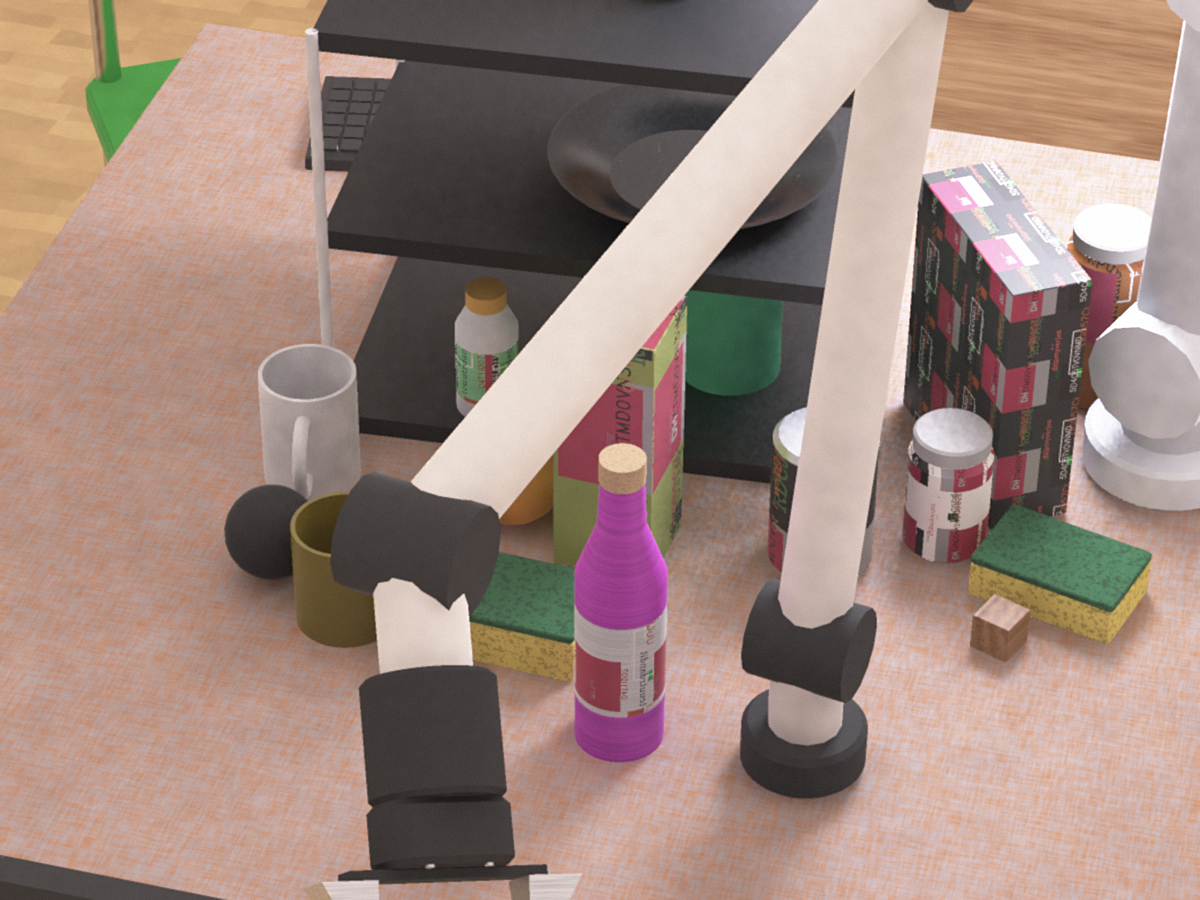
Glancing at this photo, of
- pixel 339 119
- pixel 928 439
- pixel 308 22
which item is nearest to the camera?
pixel 928 439

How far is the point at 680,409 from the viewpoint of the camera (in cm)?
240.5

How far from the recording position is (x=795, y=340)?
2.636 metres

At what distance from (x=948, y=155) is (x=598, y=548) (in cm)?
80.1

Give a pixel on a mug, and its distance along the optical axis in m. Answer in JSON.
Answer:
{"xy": [310, 420], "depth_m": 2.453}

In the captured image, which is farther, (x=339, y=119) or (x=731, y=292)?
(x=339, y=119)

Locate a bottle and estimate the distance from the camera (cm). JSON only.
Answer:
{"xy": [620, 619], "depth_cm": 220.6}

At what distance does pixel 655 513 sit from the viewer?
7.872 feet

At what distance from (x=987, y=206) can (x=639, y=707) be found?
1.510ft

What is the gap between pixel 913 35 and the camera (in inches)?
80.04

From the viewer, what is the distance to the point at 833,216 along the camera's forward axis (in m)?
2.478

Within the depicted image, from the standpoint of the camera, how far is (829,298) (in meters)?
2.115

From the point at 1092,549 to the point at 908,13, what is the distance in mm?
542

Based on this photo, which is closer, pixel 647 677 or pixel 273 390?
pixel 647 677

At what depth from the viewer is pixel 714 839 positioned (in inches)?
87.57

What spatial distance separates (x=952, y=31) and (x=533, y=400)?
2.618 meters

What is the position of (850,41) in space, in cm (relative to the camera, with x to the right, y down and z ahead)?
(14.3, -23.4, 197.4)

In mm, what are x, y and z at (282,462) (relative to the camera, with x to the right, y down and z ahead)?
(-228, 9, 2482)

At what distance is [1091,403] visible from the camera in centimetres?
258.0
